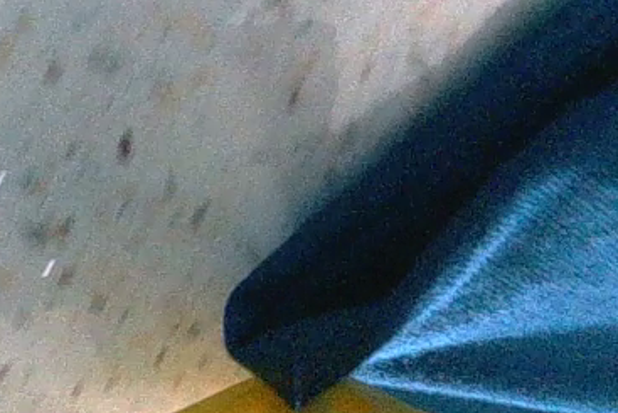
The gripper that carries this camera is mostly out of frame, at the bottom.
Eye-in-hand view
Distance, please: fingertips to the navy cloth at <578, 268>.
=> 4.4 centimetres
